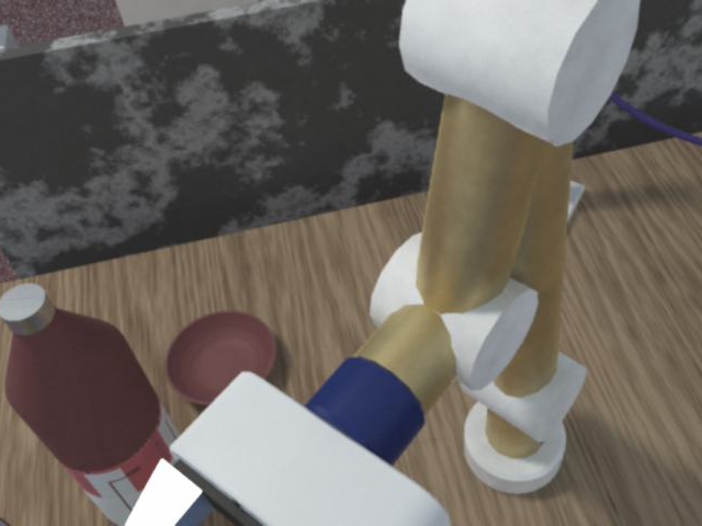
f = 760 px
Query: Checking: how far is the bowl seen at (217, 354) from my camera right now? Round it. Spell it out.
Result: Eighty-three centimetres
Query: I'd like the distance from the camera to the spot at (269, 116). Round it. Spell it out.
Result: Ninety-three centimetres
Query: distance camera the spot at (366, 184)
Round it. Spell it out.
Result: One hundred five centimetres
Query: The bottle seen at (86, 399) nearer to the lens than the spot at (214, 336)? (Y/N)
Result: Y
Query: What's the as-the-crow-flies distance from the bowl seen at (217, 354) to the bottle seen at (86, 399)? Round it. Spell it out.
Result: Thirty centimetres
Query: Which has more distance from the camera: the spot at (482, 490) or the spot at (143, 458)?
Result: The spot at (482, 490)
